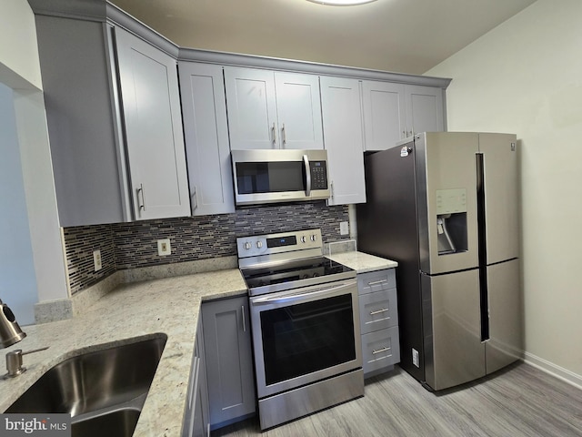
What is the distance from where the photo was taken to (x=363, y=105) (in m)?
2.09

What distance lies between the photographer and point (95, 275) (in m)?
1.51

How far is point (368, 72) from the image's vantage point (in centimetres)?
206

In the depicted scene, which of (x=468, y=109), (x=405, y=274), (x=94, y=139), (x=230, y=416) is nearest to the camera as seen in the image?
(x=94, y=139)

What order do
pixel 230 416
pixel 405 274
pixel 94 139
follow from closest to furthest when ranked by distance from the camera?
pixel 94 139 → pixel 230 416 → pixel 405 274

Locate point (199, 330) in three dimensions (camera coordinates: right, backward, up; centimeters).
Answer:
(-45, -124, -55)

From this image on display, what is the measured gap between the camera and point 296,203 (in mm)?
2193

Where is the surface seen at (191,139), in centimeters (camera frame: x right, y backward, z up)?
(-66, -166, 52)

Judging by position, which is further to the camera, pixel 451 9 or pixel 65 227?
pixel 451 9

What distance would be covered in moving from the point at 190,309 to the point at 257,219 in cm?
99

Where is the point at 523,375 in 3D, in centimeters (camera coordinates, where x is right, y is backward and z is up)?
(171, -184, -115)

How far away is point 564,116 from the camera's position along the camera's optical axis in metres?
1.64

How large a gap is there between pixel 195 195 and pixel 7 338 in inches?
42.6

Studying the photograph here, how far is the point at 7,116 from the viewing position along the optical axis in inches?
46.2

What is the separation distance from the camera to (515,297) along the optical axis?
1.90 metres

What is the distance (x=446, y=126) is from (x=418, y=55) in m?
0.69

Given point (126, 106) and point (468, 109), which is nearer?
point (126, 106)

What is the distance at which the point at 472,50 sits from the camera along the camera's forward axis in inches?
83.0

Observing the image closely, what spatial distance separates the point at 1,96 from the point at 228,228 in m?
1.37

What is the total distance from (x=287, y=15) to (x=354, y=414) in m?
2.59

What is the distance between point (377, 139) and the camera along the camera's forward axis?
7.06 feet

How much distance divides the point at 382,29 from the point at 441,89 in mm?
950

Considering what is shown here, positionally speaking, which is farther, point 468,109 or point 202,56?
point 468,109
